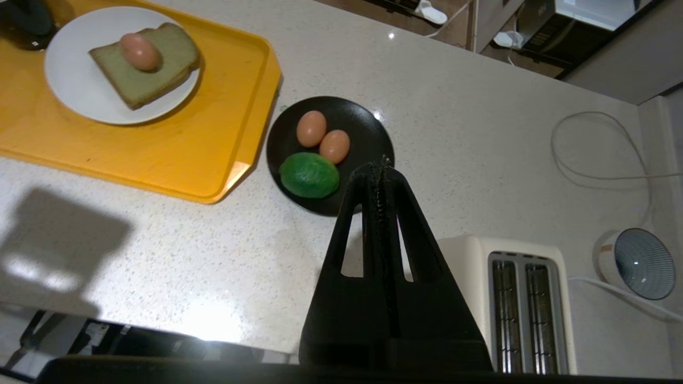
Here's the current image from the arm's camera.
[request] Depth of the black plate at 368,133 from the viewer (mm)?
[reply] 565 mm
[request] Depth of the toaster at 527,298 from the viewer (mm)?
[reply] 378 mm
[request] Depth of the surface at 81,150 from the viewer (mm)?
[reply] 471 mm
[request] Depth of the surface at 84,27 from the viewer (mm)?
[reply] 506 mm
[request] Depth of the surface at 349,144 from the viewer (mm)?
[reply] 524 mm
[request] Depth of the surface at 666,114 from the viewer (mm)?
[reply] 695 mm
